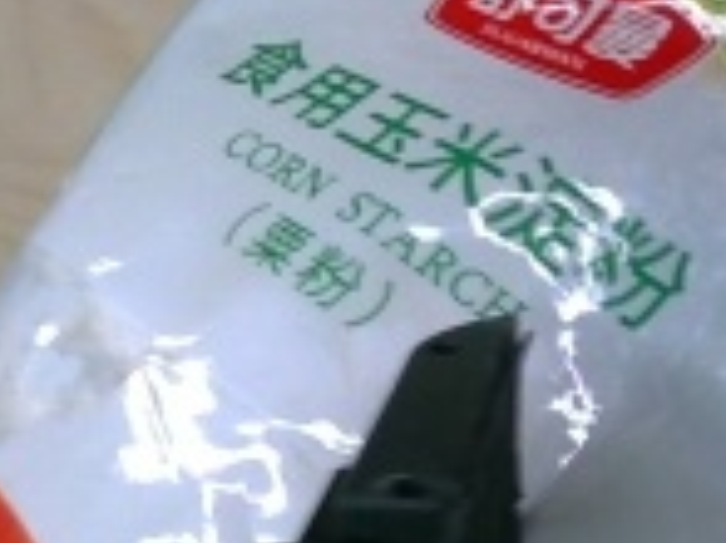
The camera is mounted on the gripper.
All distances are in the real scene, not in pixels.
What's the spatial distance between pixel (634,264) and pixel (417,66)? Reply in plain English.

I'd say 5cm.

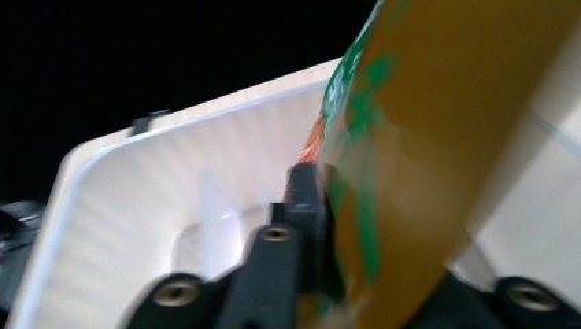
What's the spatial distance between pixel (483,241) and pixel (128,76)? Reply in plain English.

I'd say 89cm.

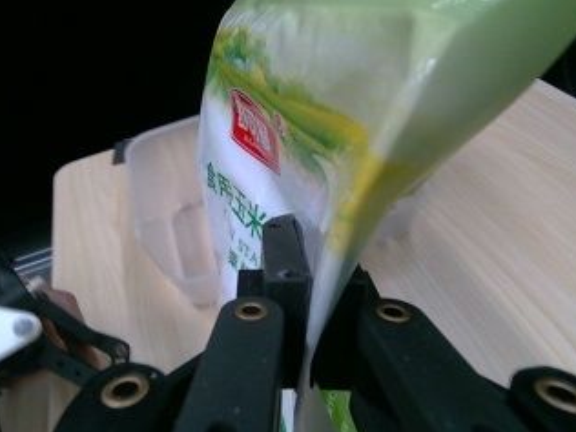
What's the spatial distance between pixel (396,347) and pixel (569,259)? Reply in plain English.

I'd say 35cm.

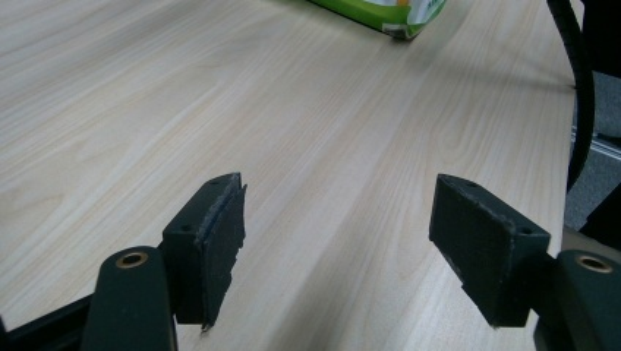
What's the spatial distance between pixel (135,160) and pixel (245,282)? Reply in plain English.

I'd say 10cm.

